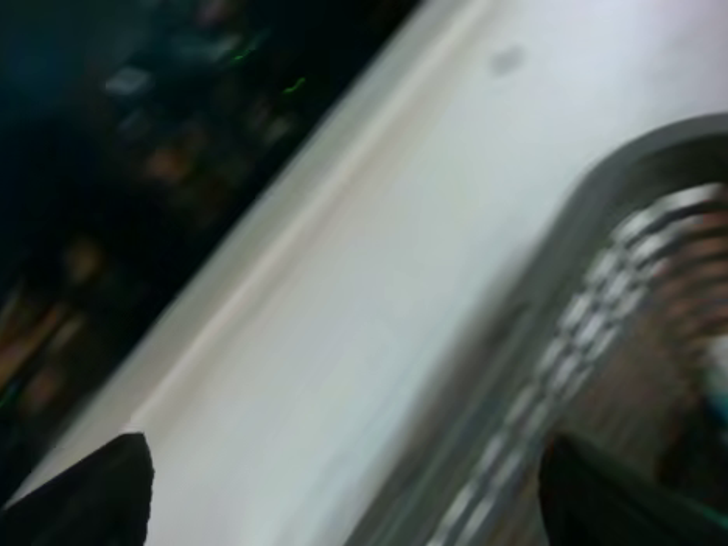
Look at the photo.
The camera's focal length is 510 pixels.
Give the straight-line distance between the basket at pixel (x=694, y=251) and the tool tip. I need it in centimetres. Return JSON. -> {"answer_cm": 35.7}
